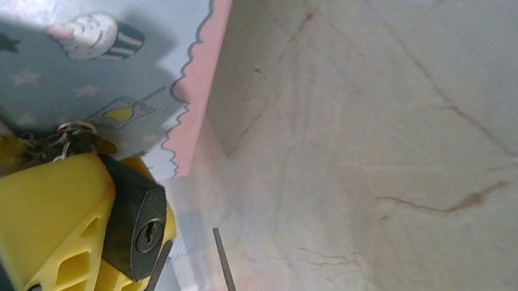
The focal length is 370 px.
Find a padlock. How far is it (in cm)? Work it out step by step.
Pixel: (138, 221)
Edge pixels: (133, 168), (136, 281)
Size in the image = √((136 − 133)² + (281 − 168)²) = 113 px
Physical size ≈ 3.4 cm
Depth = focal length × physical size / size in the image = 370 × 3.4 / 113 = 11.1 cm
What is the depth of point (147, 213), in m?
0.105
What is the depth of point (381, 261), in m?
0.088
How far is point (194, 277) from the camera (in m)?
0.443
